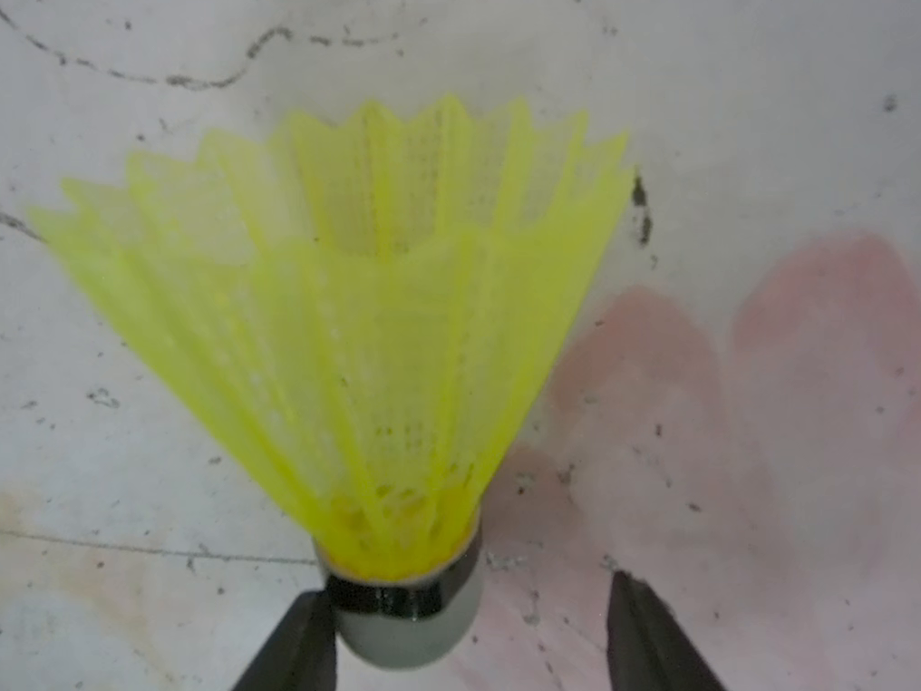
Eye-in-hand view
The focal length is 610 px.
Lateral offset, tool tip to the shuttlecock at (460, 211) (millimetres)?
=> Left 2 mm.
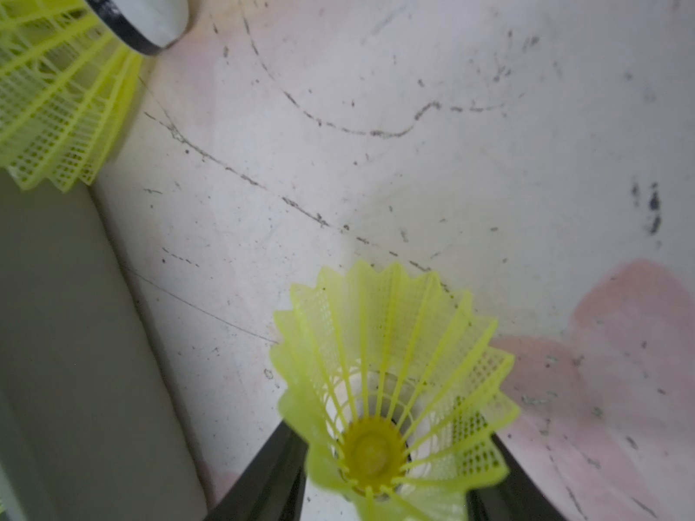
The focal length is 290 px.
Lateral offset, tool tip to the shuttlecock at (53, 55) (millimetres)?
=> Left 98 mm.
